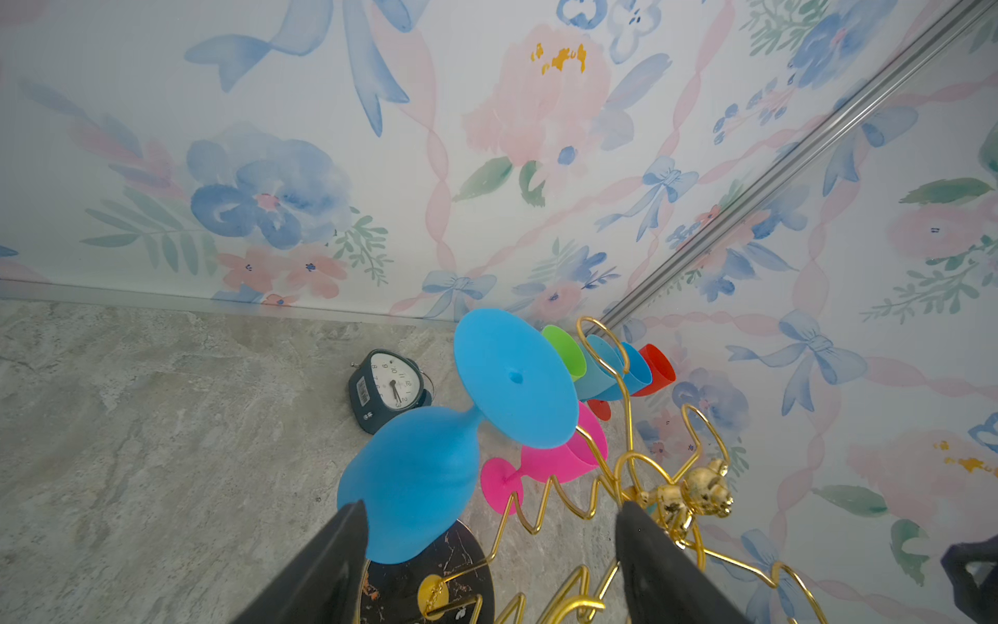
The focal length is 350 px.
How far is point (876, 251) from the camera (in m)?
0.604
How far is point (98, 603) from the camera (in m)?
0.249
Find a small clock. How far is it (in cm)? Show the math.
Position in the image: (386, 388)
Opposite edges: (351, 403), (417, 368)
Size in the image = sqrt((417 - 351)^2 + (403 - 368)^2) = 75 px
Real size ≈ 9.0 cm
Depth = focal length * real size / size in the image = 350 * 9.0 / 75 = 42.0 cm
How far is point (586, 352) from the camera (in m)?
0.555
